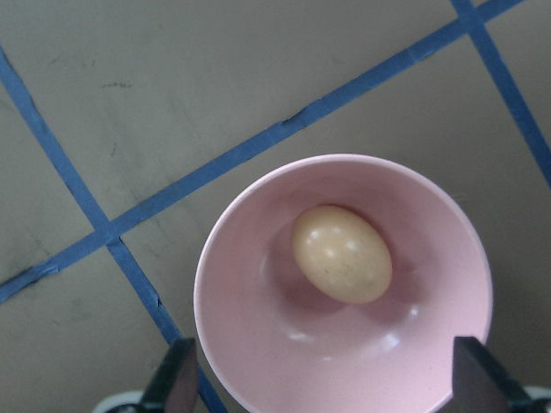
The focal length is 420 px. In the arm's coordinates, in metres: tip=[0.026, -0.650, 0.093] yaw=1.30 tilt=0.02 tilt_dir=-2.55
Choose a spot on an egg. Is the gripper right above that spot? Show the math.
Egg: pixel (342, 254)
Going straight down, the gripper lands at: (313, 285)
Offset right in the image ≈ 0.014 m
Offset up in the image ≈ 0.024 m
Image right, in the arm's axes = (cos(yaw), sin(yaw)) = (cos(1.30), sin(1.30)) = (0.267, 0.964)
Image up, in the arm's axes = (-sin(yaw), cos(yaw)) = (-0.964, 0.267)
Move = offset right × image right + offset up × image up = 0.014 × (0.267, 0.964) + 0.024 × (-0.964, 0.267) = (-0.019, 0.020) m
New position = tip + move = (0.026, -0.650) + (-0.019, 0.020) = (0.007, -0.630) m
Distance to move = √((-0.019)² + 0.020²) = 0.028 m
Lined up (within 0.02 m)? 0.028 ≥ 0.02, so no
